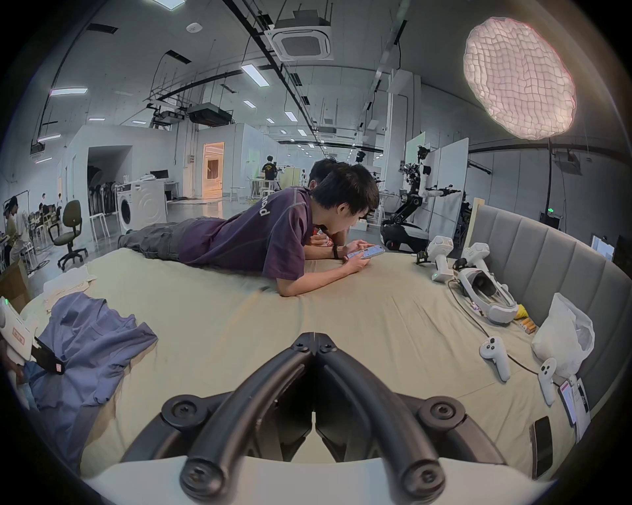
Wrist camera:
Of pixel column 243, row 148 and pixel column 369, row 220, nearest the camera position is pixel column 369, row 220.
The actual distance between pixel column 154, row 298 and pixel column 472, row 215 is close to 1.47 m.
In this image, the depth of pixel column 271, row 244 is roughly 0.51 m.
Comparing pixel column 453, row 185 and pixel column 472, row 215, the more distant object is pixel column 453, row 185.
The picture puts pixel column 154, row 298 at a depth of 0.39 m.
